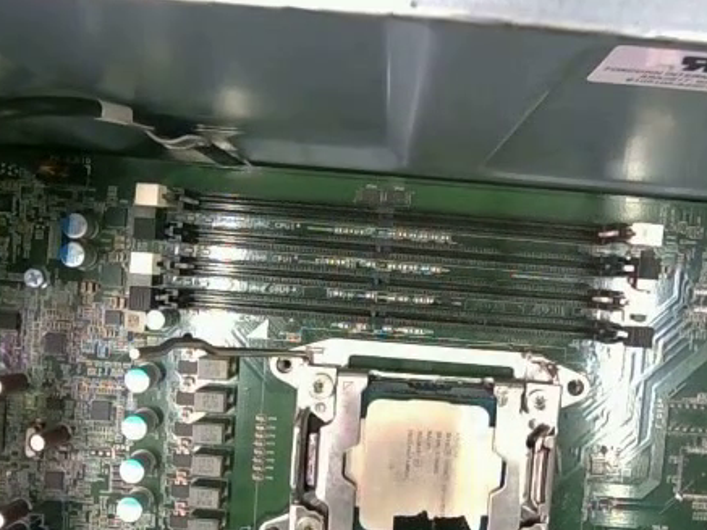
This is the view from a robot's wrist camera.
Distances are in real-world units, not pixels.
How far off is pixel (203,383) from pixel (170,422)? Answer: 1.7cm
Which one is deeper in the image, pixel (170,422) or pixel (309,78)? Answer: pixel (170,422)
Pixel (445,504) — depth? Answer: 19.8cm
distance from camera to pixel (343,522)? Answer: 20.1cm
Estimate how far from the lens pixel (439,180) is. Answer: 20.8cm
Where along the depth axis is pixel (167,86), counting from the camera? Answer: 14.5cm
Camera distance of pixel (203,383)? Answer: 21.0cm
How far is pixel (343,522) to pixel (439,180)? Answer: 11.5cm
